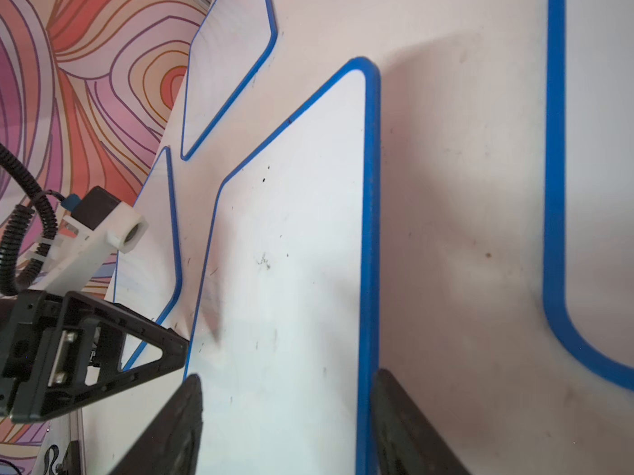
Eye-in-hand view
Question: From the tips of the fingers, how far forward along the approach axis is the whiteboard at pixel 283,349 (cm)? Just the number.
Answer: 5.6

Question: Sideways move to line up with the whiteboard at pixel 283,349, please. Give it in cm. Just the number. Count right as positive.
Answer: -0.4

